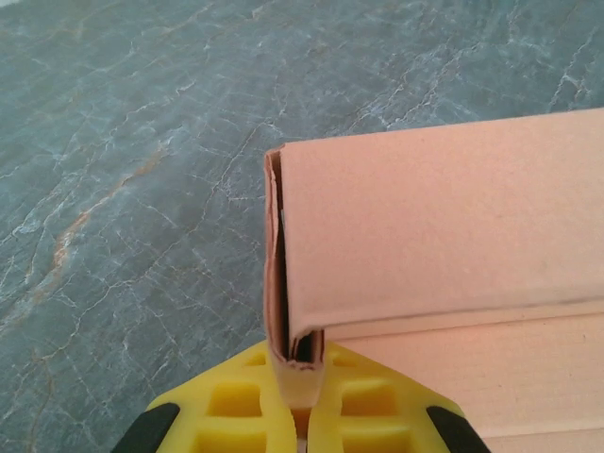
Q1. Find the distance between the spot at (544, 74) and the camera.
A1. 8.8 inches

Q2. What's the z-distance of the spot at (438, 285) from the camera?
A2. 2.4 inches

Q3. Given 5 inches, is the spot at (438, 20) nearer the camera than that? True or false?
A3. False

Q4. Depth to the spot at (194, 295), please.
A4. 6.4 inches

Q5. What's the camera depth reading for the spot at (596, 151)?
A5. 2.8 inches

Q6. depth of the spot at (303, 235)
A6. 2.7 inches

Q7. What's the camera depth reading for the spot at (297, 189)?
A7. 2.9 inches

